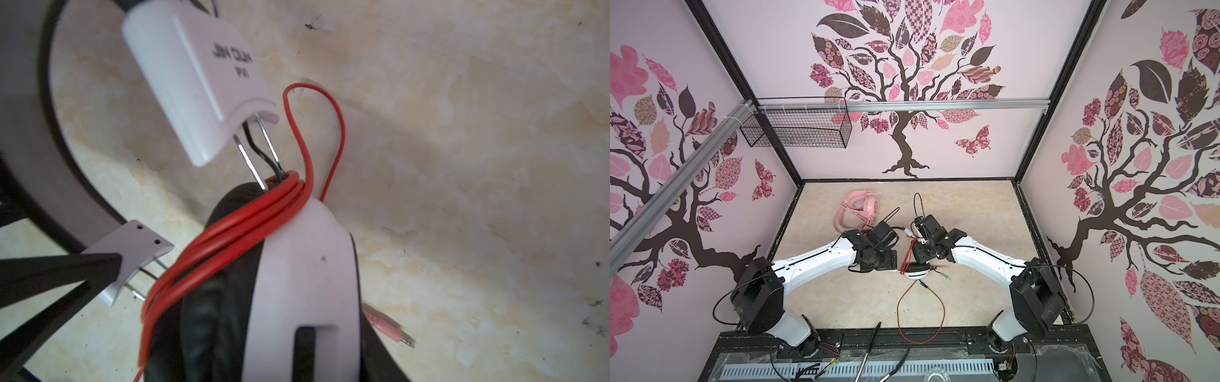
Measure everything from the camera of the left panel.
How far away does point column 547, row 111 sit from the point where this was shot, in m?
0.176

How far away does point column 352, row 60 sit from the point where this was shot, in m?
0.195

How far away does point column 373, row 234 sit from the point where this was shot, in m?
0.186

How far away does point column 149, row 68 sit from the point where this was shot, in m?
0.060

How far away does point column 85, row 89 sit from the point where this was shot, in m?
0.226

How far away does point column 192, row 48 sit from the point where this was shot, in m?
0.061

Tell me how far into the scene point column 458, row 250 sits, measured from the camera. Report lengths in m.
0.178

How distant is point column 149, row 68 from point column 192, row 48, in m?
0.013

